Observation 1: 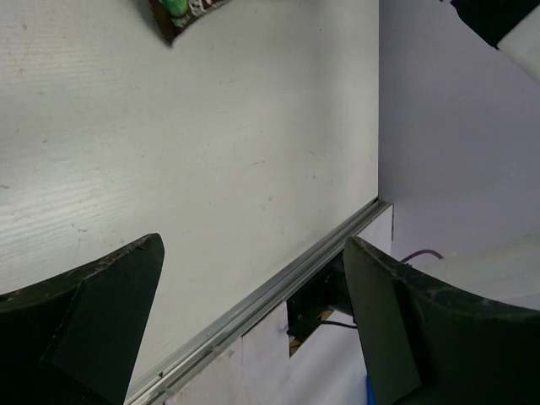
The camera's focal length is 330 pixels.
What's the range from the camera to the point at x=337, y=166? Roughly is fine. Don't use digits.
Fifty-three centimetres.

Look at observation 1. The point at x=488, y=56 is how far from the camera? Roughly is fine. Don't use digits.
Fifty-four centimetres.

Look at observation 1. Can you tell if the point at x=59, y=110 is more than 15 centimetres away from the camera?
Yes.

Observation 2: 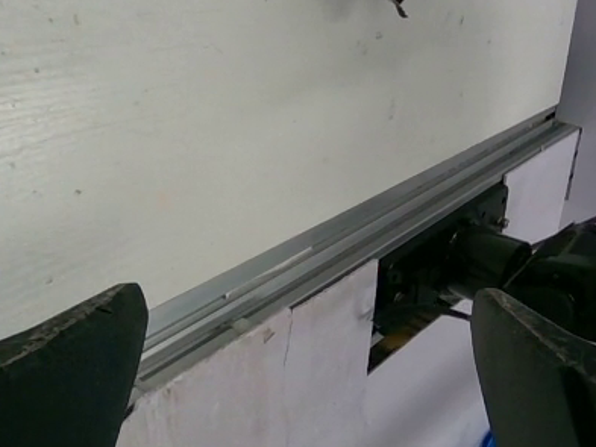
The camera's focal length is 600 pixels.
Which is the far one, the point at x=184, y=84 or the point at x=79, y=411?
The point at x=184, y=84.

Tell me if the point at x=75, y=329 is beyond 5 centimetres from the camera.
Yes.

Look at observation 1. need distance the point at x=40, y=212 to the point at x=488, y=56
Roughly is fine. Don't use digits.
Sixty-six centimetres.

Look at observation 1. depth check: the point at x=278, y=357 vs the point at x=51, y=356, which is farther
The point at x=278, y=357.

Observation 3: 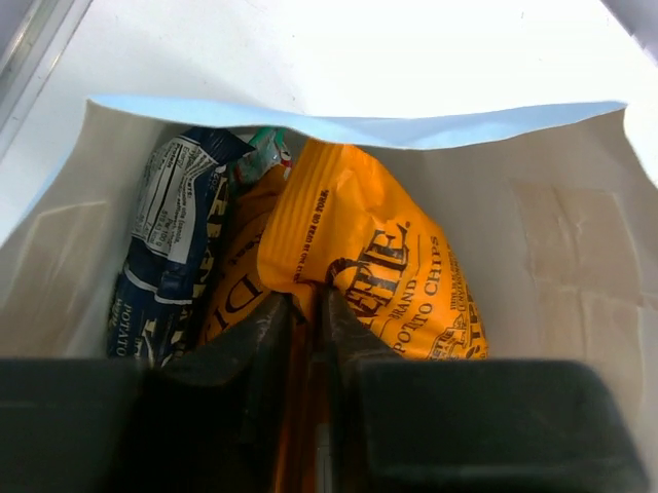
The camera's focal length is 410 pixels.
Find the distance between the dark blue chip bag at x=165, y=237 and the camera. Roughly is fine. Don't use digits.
Sixteen centimetres.

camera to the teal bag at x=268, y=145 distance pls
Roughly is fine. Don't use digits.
Twenty-two centimetres.

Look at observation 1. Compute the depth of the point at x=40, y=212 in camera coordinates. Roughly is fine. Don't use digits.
Twenty-two centimetres.

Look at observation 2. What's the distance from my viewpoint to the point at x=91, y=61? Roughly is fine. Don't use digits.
Twenty-three centimetres.

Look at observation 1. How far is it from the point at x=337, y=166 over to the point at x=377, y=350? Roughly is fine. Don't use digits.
Forty-five centimetres.

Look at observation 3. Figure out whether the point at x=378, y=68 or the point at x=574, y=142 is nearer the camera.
The point at x=574, y=142.

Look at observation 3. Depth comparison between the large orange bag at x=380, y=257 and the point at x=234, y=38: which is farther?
The point at x=234, y=38.

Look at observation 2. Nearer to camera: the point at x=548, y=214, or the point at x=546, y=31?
The point at x=546, y=31.

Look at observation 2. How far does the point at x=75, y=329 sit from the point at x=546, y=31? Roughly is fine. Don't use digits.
Fifty-four centimetres.

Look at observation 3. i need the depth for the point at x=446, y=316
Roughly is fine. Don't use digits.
Fourteen centimetres.

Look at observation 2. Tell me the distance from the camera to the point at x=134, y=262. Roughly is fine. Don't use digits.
Twenty-seven centimetres.

